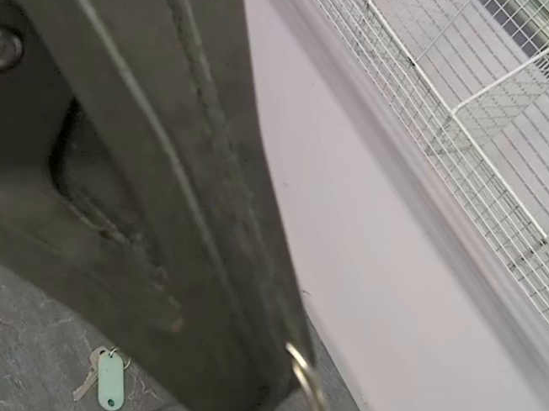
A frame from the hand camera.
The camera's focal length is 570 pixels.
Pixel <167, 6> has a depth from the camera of 3 in.
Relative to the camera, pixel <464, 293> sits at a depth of 24 in.
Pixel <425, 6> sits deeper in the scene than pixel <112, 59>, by 21 in.
